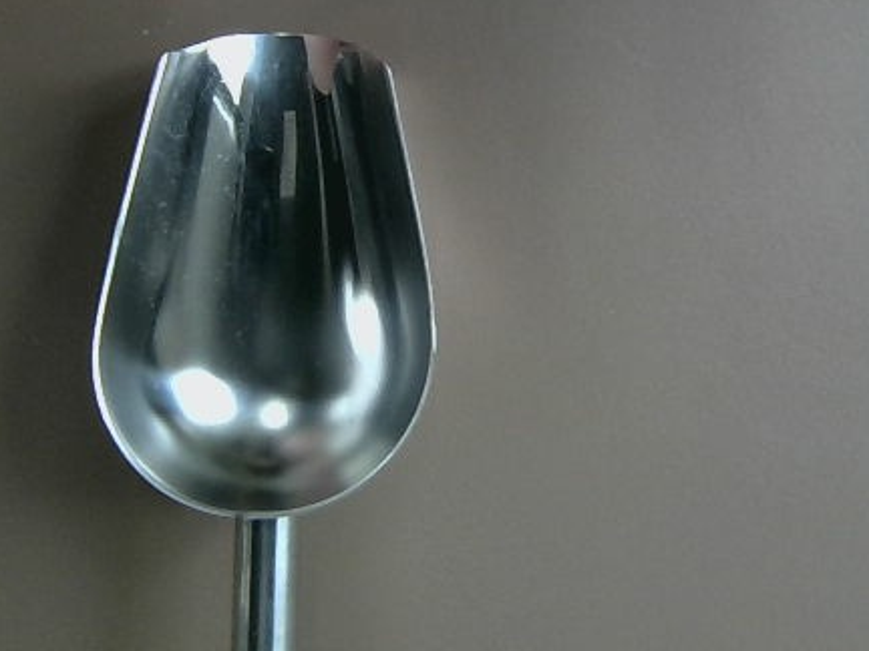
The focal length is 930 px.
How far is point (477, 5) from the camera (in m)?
0.32
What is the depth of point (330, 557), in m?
0.32
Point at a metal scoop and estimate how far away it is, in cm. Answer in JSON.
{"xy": [266, 290], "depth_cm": 29.1}
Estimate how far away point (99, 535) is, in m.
0.32
